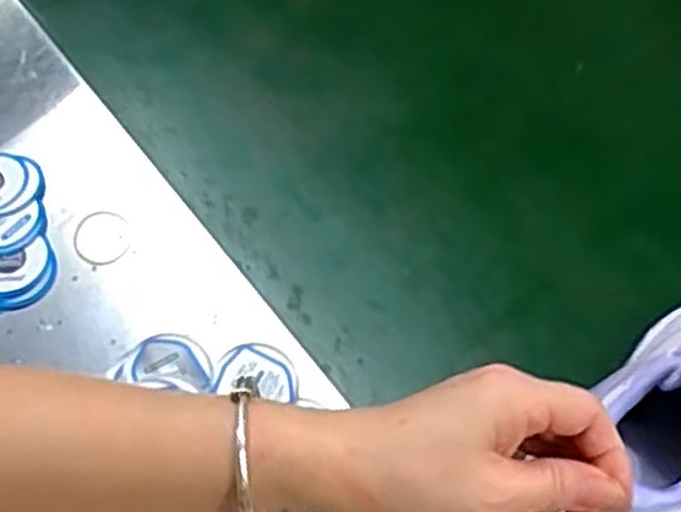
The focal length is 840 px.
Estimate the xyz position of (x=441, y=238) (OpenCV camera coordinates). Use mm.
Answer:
(65, -12, 544)

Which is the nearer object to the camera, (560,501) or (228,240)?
(560,501)

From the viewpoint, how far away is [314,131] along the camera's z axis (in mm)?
578

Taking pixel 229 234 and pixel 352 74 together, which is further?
pixel 352 74

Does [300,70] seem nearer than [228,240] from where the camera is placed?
No

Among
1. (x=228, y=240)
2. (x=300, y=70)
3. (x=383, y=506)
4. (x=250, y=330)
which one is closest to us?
(x=383, y=506)

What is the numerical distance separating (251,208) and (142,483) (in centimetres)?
24.9

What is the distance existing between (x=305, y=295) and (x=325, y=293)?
12 mm

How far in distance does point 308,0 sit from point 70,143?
0.721 feet

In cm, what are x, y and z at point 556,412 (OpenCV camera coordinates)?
(8.4, 6.0, 33.7)

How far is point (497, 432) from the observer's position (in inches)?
12.95

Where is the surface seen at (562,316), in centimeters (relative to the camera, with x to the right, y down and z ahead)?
(13.5, 3.6, 52.3)

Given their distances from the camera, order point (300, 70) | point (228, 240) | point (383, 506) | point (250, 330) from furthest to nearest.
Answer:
point (300, 70), point (228, 240), point (250, 330), point (383, 506)

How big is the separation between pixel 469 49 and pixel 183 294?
296 mm

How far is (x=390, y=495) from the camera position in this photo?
324 millimetres

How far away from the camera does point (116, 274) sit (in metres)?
0.488

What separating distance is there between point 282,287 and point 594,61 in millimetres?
297

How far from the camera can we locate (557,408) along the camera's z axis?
336 millimetres

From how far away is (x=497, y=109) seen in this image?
1.968ft

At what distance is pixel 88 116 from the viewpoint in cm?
54.5

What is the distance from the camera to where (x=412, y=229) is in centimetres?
54.6

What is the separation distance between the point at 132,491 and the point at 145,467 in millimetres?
11

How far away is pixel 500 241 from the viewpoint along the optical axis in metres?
0.547
